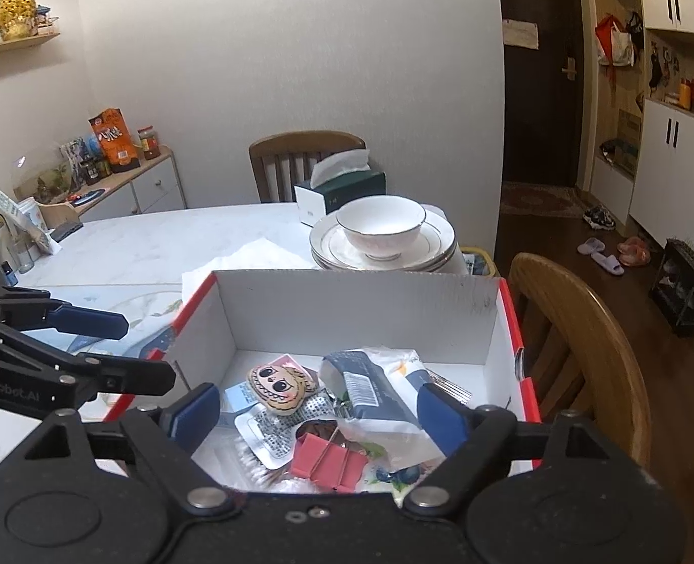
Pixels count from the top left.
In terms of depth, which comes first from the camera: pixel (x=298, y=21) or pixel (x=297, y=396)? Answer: Pixel (x=297, y=396)
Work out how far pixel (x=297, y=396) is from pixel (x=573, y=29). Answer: 321.7cm
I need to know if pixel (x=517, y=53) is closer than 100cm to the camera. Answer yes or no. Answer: No
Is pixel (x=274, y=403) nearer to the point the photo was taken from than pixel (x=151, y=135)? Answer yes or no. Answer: Yes
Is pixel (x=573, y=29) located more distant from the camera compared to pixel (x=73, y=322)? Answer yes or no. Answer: Yes
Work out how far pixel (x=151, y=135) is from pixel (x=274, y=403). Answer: 143.1cm
